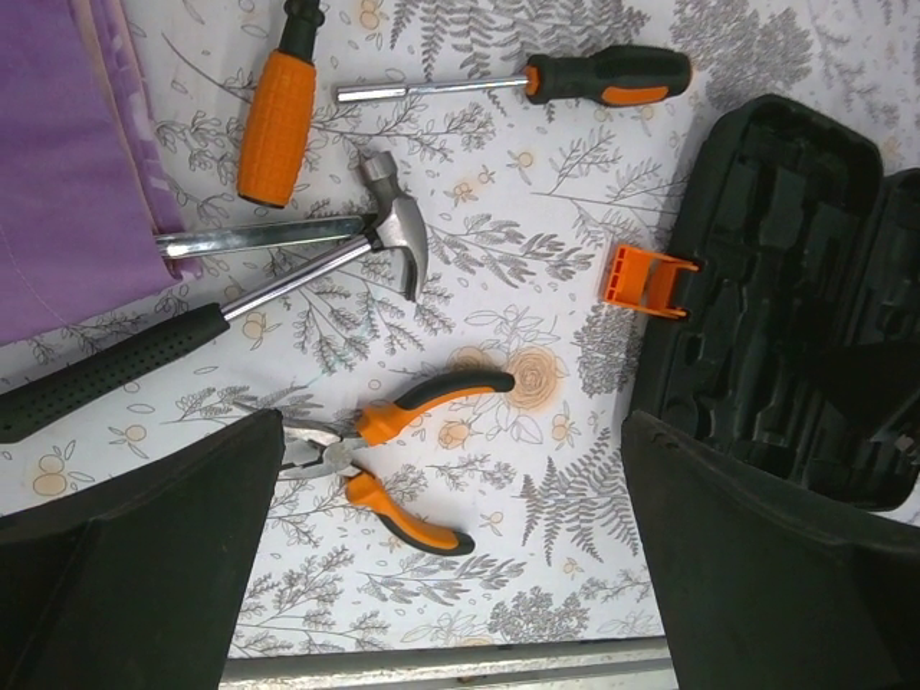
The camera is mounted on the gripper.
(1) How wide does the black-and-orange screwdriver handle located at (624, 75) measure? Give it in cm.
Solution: About 2.8 cm, judging by the image.
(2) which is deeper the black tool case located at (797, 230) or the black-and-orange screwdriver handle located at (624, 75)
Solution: The black tool case is further.
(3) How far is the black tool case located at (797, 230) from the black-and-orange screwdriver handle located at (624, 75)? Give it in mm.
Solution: Roughly 169 mm.
